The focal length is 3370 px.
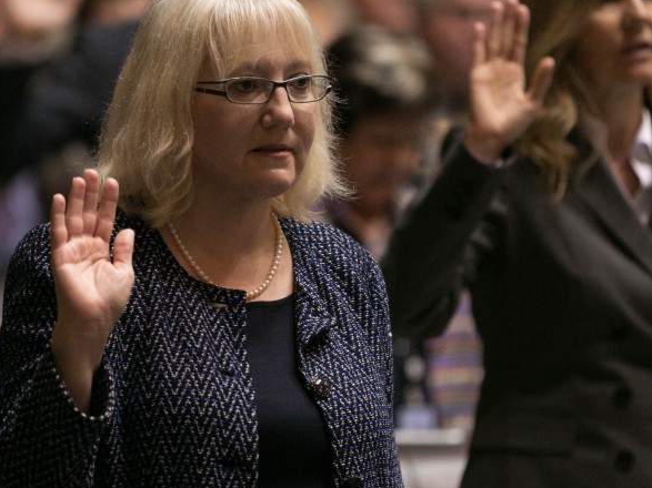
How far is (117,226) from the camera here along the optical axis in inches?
192

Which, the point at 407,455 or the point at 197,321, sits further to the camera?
the point at 407,455

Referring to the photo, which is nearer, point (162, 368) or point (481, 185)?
point (162, 368)

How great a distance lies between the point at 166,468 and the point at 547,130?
1823 millimetres

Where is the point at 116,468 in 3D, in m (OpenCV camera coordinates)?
(-0.28, 0.30, 4.55)

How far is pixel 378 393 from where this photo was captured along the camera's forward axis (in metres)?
4.98

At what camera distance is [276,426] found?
468 cm

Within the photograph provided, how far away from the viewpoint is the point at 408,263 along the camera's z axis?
235 inches

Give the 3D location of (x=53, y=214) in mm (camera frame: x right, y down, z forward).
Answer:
(-359, -39, 4444)

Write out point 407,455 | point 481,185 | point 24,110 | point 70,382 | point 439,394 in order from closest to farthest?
point 70,382, point 481,185, point 407,455, point 439,394, point 24,110

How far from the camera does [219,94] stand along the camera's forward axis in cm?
483

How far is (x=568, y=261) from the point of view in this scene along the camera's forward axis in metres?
5.98

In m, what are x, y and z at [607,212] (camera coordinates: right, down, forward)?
(0.51, -0.06, 6.08)

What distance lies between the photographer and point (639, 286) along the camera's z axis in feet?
19.6

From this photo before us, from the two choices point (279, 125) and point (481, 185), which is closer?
point (279, 125)

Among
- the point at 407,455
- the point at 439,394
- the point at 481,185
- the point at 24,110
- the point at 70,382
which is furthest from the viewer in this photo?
the point at 24,110

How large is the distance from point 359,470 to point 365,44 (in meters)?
4.25

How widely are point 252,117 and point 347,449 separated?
495mm

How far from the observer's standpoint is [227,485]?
4.56m

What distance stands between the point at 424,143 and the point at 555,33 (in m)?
3.15

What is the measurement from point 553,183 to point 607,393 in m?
0.42

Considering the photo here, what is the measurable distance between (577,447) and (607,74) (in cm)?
74

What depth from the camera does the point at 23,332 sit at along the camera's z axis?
457 centimetres
